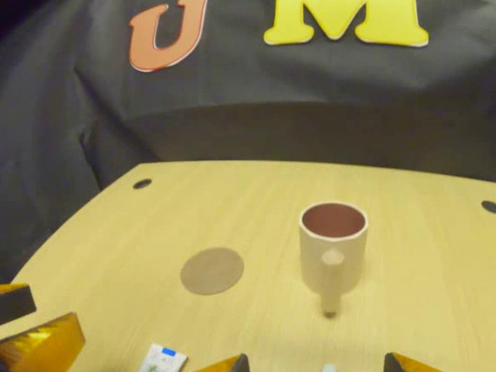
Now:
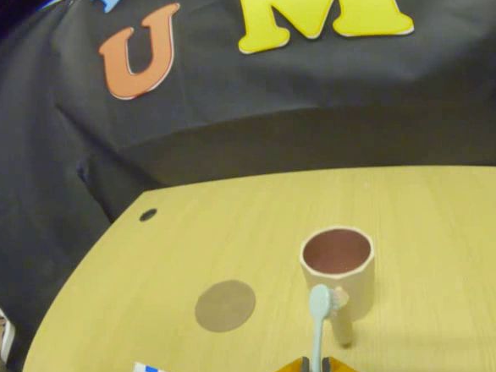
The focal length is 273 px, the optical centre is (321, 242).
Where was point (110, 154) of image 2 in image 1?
[115, 122]
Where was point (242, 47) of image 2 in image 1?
[267, 38]
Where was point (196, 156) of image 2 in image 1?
[200, 135]
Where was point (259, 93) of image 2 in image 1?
[274, 82]
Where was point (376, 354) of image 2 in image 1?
[359, 328]
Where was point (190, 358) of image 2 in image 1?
[171, 316]
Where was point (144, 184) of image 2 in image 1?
[141, 156]
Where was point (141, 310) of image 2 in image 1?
[124, 271]
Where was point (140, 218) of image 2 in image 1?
[134, 186]
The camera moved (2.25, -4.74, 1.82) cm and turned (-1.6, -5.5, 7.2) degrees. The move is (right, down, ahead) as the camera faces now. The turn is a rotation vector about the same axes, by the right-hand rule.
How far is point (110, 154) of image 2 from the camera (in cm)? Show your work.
Match in image 1: (115, 122)
Lens distortion: too large to triangulate
Depth by eye ≈ 60.0 cm
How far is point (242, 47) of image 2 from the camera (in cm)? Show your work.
Match in image 1: (267, 38)
Lens distortion: too large to triangulate
Depth by eye ≈ 39.7 cm
